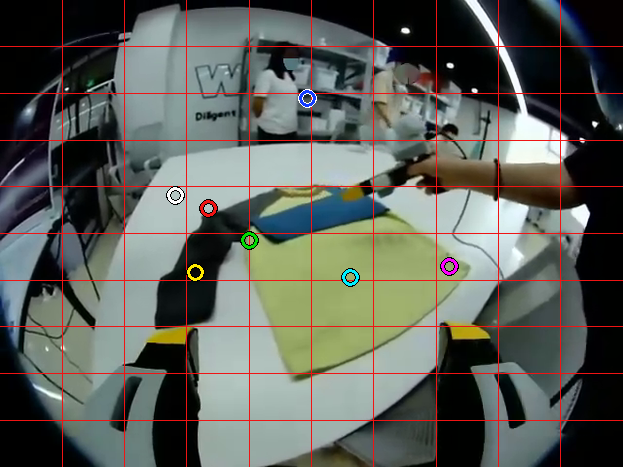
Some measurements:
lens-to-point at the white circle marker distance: 0.483 m
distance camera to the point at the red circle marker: 0.431 m
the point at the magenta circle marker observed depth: 0.335 m
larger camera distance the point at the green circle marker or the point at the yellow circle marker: the point at the green circle marker
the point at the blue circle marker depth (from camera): 2.525 m
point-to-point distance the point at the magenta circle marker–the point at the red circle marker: 0.526 m
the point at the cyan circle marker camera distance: 0.298 m
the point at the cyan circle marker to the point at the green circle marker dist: 0.179 m
